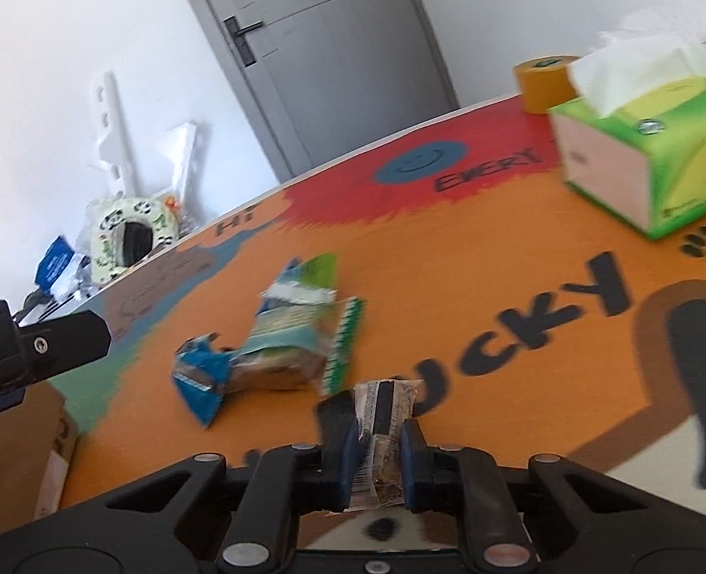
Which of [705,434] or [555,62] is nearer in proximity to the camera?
[705,434]

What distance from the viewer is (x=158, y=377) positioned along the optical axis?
0.298 metres

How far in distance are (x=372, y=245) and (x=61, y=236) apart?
6.751 ft

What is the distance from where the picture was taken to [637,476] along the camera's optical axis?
4.70 inches

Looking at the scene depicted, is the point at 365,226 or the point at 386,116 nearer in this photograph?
the point at 365,226

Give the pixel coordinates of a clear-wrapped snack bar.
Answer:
[386,434]

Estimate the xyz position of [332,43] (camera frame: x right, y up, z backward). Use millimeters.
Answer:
(-96, 1012, -1655)

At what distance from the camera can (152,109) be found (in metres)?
1.637

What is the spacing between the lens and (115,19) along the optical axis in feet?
4.622

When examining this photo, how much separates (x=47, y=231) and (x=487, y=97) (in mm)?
2032

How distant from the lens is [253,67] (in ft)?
5.401

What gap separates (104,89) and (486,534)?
2014mm

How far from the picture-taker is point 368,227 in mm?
346

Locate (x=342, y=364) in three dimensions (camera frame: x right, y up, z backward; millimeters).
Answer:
(-5, -39, -224)

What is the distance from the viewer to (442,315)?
0.229m

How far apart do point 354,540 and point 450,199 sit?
255mm

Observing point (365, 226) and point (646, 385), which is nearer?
point (646, 385)

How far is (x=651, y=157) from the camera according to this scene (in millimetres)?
174
